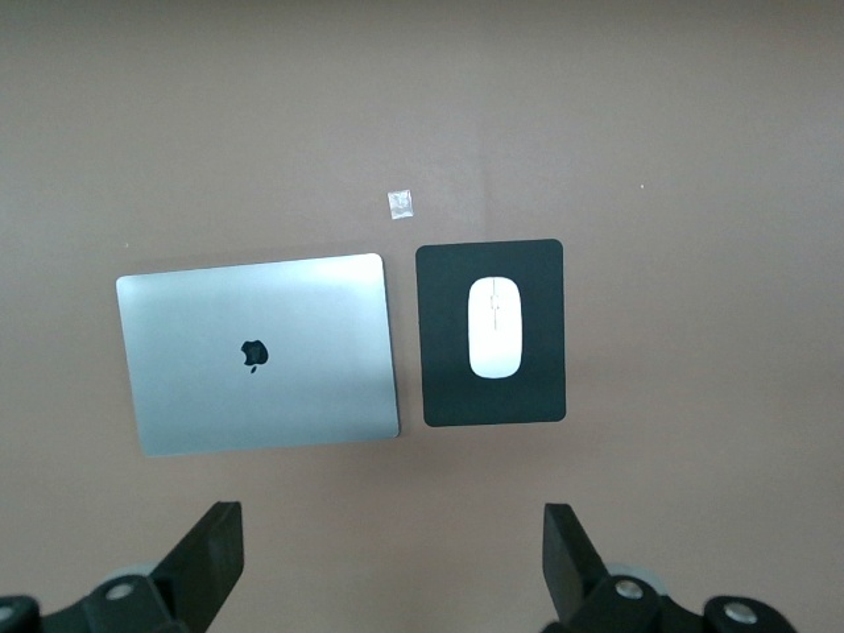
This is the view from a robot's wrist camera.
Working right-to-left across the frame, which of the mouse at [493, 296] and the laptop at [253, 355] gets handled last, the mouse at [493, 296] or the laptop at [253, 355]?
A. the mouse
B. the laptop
B. the laptop
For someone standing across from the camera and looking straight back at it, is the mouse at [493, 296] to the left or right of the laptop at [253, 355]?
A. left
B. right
A. left
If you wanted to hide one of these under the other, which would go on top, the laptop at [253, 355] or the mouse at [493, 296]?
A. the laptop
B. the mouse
A. the laptop
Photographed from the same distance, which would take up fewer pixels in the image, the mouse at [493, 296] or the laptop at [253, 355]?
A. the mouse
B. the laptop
A. the mouse
